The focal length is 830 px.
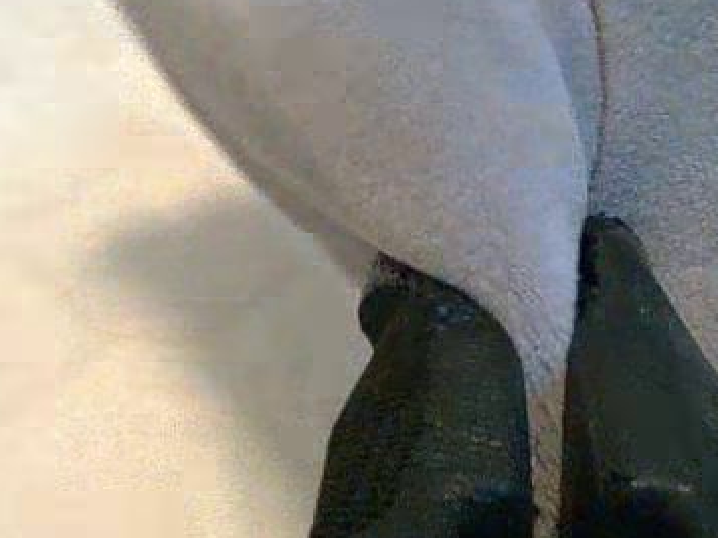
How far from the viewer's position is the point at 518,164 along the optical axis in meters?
0.07

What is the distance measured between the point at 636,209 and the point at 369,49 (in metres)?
0.04

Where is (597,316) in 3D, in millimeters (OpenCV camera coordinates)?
(20, 4, 68)

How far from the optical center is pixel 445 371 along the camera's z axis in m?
0.07

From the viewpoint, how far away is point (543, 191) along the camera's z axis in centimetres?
7.4

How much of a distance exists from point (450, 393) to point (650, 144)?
4.2cm

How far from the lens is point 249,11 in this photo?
0.271ft

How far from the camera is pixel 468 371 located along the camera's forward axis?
67 mm

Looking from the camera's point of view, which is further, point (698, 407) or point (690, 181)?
point (690, 181)

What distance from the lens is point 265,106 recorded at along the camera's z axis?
0.08 metres

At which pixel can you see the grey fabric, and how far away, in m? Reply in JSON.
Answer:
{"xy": [443, 77], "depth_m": 0.076}

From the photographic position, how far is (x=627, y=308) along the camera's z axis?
2.69 inches

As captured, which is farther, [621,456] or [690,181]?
[690,181]

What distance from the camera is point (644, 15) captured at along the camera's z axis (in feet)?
0.28

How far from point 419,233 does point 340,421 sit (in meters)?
0.02

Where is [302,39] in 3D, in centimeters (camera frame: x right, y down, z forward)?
(-0.5, -2.2, 8.0)
